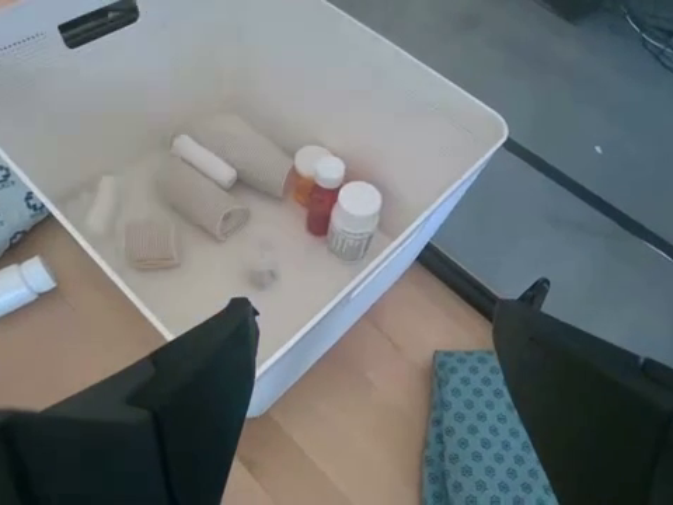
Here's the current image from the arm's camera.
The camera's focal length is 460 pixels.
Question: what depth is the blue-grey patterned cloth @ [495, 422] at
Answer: 0.420 metres.

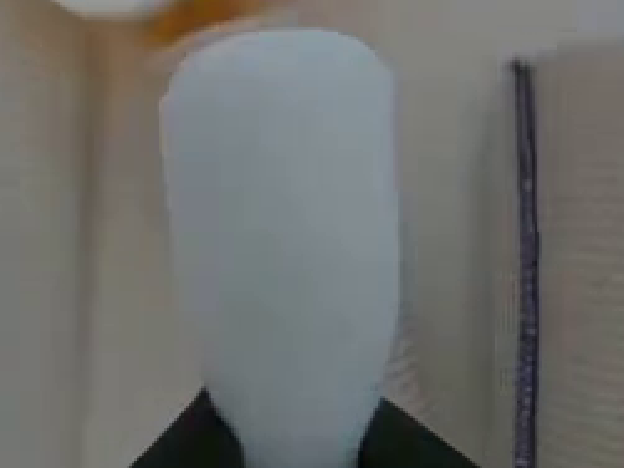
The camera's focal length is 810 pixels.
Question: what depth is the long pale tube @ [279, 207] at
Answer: 0.091 metres.

